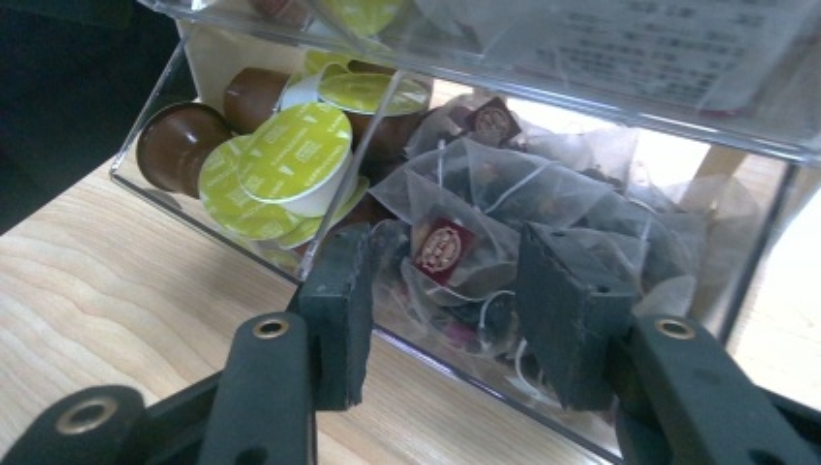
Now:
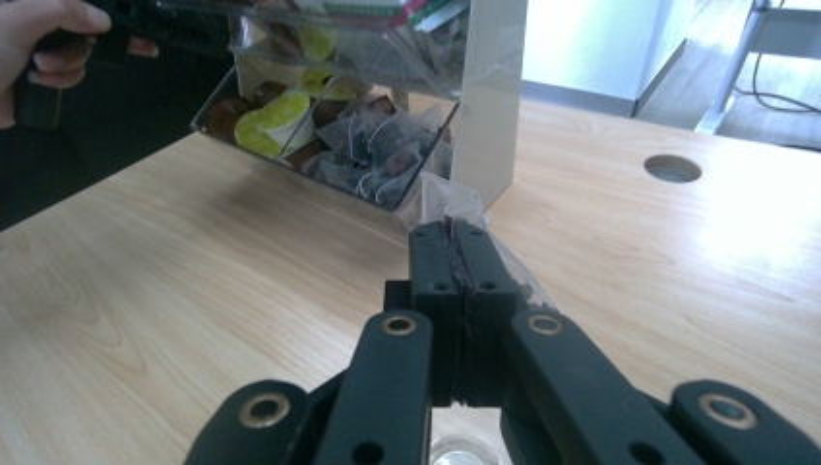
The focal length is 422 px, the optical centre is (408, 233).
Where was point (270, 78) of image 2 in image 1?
[250, 59]
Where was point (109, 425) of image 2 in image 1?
out of view
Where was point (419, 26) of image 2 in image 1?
out of view
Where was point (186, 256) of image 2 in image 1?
hidden
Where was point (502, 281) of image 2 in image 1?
on the gripper
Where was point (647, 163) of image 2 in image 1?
out of view
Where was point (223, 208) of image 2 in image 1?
[196, 303]
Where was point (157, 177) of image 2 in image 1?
[79, 234]
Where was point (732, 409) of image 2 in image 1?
on the gripper
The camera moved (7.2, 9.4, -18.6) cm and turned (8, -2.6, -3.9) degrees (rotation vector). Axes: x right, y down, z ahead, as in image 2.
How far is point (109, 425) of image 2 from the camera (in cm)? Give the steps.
Match in image 1: out of view, so can't triangulate
Depth ≈ 26.6 cm
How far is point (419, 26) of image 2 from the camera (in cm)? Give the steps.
Match in image 1: out of view, so can't triangulate
Depth ≈ 24.6 cm
